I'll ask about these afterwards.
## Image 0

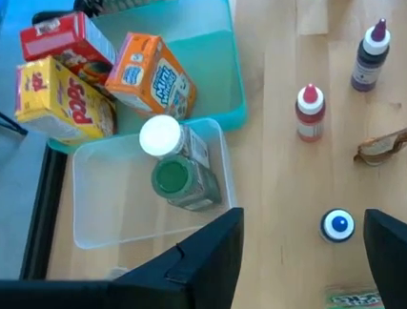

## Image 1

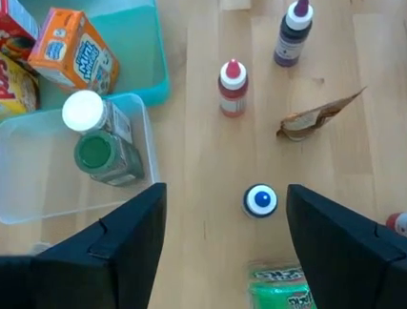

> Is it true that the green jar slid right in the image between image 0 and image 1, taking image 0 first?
no
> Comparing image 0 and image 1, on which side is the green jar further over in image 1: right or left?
left
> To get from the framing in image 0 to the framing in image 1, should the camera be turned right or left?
right
